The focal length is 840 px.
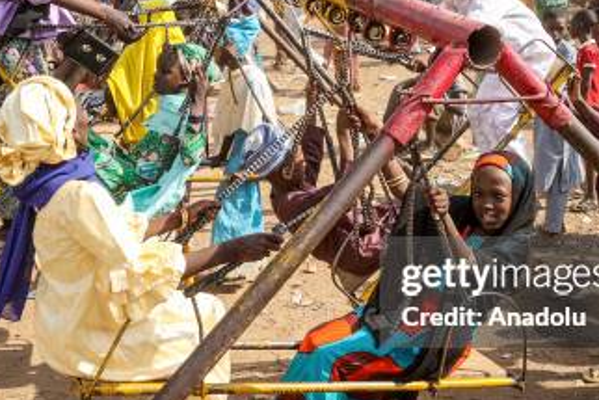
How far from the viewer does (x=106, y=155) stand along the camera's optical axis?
204 inches

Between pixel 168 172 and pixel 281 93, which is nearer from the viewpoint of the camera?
pixel 168 172

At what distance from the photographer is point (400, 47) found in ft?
9.10

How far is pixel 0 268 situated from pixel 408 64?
84.5 inches

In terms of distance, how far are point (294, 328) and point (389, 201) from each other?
221 centimetres

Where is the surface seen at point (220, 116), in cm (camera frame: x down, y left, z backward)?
(-64, 60, -631)

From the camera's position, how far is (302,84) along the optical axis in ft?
40.7

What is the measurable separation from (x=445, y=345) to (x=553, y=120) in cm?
94

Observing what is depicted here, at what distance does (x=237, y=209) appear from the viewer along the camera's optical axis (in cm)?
582

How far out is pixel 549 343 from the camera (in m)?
5.28

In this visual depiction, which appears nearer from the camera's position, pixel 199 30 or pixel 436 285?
pixel 436 285

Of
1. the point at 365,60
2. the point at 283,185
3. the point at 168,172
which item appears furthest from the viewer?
the point at 365,60

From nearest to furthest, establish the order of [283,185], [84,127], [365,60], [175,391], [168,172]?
[175,391] → [84,127] → [283,185] → [168,172] → [365,60]

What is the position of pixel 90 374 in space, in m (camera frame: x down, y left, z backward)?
(0.66, 0.79, -3.17)

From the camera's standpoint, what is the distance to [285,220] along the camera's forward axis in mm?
3637

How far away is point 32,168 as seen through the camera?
10.5ft

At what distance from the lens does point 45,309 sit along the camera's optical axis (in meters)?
3.28

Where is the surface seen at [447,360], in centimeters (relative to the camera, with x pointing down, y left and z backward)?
(60, -55, -317)

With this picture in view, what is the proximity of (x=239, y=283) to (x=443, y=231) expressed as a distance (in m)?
3.39

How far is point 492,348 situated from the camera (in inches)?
206

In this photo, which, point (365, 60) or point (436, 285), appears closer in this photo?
point (436, 285)

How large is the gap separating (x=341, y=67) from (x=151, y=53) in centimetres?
294

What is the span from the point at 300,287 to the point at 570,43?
10.1 ft
